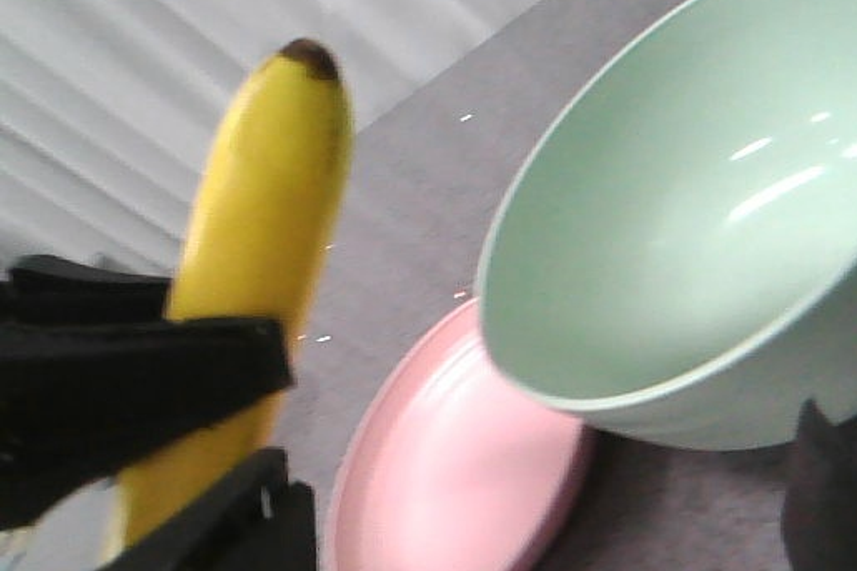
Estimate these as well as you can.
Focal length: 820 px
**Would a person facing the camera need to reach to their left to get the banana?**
no

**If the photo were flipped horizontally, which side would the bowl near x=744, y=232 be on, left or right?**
left

